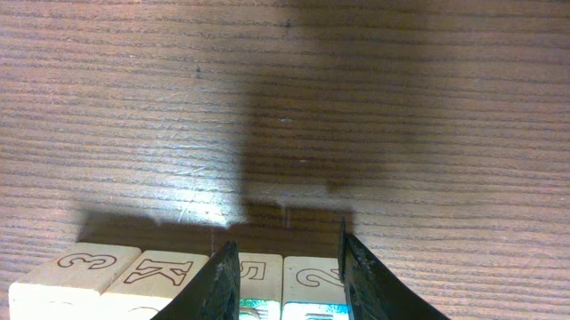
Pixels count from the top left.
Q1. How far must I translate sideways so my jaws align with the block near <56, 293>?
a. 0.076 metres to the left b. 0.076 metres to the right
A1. a

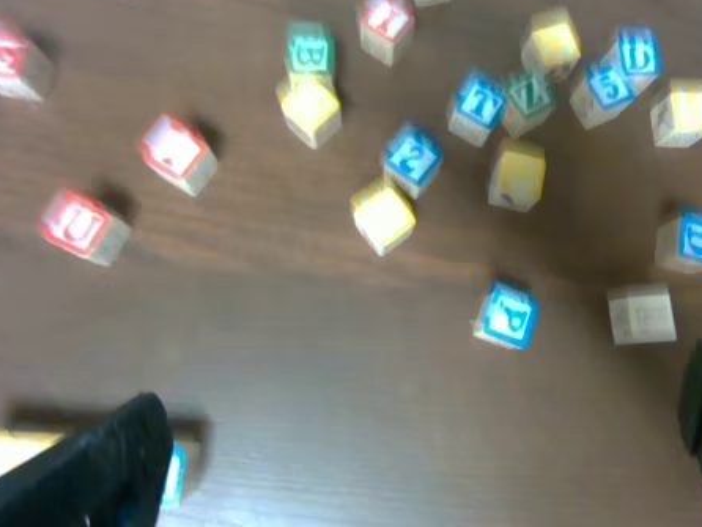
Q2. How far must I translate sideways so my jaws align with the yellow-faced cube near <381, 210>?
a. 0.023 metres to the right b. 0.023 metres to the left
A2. b

